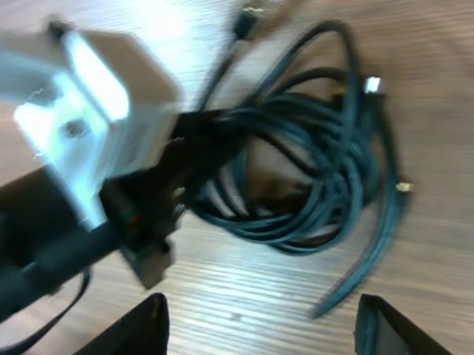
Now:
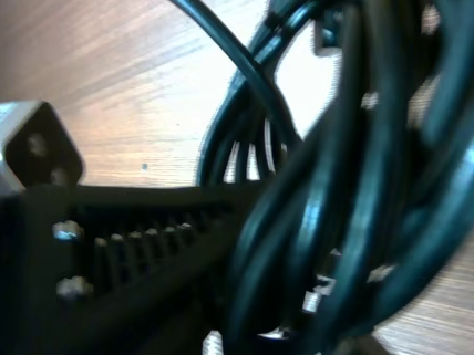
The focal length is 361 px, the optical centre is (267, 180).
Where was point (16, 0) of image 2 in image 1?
out of view
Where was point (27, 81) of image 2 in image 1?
out of view
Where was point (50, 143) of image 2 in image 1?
moved
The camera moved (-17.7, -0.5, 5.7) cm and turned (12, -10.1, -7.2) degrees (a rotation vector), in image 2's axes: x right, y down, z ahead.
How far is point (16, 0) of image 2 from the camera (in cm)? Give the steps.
In image 1: out of view, so can't triangulate
Depth by eye ~ 62.2 cm
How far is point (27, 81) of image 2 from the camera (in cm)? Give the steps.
In image 1: out of view, so can't triangulate
Depth by eye ~ 62.2 cm
